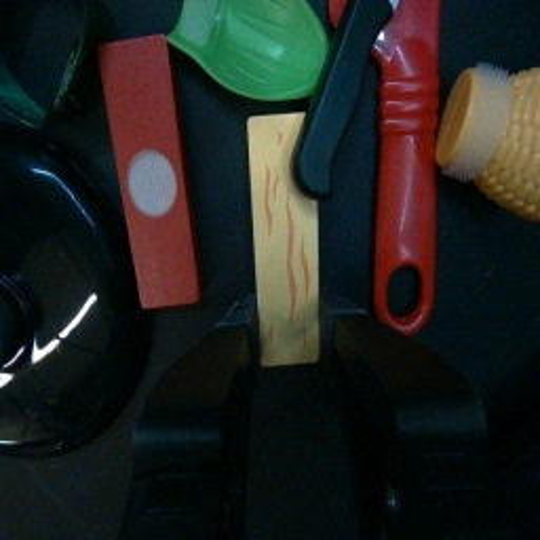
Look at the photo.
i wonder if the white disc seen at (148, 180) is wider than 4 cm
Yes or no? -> no
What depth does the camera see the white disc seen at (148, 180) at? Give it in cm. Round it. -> 12 cm
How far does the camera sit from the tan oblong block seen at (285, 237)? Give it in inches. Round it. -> 5 in
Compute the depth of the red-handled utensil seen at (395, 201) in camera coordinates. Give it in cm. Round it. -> 12 cm
